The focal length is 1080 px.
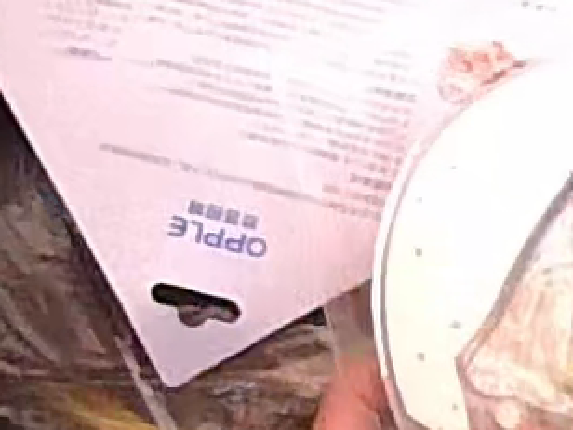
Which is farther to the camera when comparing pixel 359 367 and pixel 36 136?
pixel 36 136

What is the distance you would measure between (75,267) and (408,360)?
125 millimetres

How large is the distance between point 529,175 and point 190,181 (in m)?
0.122

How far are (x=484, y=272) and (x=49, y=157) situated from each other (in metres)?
0.161

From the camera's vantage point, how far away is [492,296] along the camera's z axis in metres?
0.364

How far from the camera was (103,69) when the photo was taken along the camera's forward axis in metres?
0.415

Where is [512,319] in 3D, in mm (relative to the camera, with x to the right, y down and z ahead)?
(83, 38, 400)

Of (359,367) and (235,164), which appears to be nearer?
(359,367)

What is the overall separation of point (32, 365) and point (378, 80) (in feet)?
0.558

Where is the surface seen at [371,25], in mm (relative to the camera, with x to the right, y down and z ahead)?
(34, -77, 436)

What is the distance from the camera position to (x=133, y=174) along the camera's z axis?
39.3 cm

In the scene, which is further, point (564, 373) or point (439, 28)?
point (439, 28)

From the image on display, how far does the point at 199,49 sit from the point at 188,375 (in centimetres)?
13.2

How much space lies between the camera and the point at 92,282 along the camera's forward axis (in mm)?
385

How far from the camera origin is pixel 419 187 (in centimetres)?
37.9

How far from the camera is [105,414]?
367mm

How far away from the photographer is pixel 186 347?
0.372m

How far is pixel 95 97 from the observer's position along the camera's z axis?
0.407 meters

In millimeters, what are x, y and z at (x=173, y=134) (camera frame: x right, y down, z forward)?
(-42, -30, 404)

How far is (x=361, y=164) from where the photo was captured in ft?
1.320

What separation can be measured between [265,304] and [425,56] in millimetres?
124

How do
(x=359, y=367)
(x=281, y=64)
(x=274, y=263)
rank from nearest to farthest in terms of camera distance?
1. (x=359, y=367)
2. (x=274, y=263)
3. (x=281, y=64)

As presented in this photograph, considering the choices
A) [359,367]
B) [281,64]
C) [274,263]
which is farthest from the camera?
[281,64]
